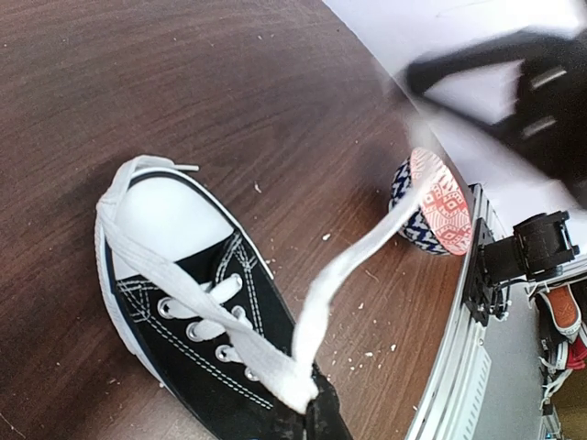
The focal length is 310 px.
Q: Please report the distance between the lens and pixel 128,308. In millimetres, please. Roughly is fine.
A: Pixel 128,308 sits about 119 mm away.
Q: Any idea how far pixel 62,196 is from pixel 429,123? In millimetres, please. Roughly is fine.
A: Close to 567 mm.
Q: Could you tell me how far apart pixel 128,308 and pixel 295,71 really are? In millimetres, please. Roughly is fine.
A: 293 mm or so.
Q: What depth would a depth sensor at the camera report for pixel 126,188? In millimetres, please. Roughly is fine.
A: It's about 128 mm away.
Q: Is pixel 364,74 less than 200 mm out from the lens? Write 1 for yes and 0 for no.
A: 0
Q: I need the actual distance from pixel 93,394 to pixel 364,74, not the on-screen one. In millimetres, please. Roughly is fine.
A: Estimated: 474 mm.
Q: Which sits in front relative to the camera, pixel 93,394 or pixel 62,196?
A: It looks like pixel 93,394 is nearer.
